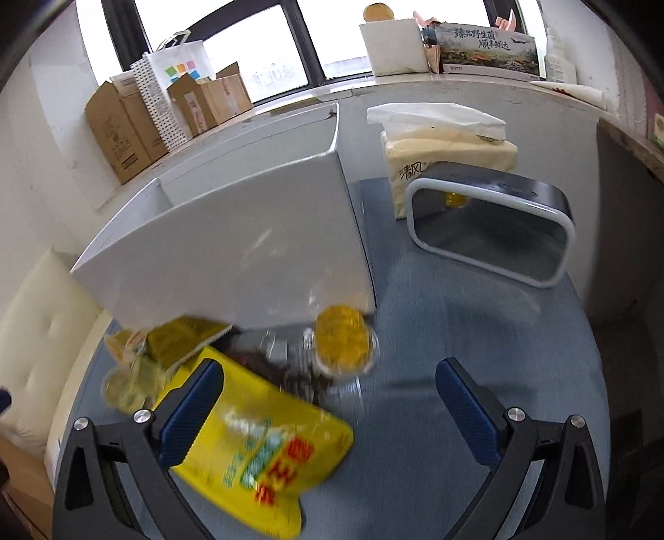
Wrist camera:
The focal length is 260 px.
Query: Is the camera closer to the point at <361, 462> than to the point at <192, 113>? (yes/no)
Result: Yes
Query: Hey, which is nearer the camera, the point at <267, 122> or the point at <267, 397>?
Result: The point at <267, 397>
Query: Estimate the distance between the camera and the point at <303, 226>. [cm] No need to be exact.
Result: 13 centimetres
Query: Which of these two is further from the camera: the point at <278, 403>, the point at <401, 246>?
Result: The point at <401, 246>
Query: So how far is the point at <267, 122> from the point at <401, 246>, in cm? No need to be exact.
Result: 32 centimetres
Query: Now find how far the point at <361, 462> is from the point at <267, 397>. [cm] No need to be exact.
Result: 7 centimetres
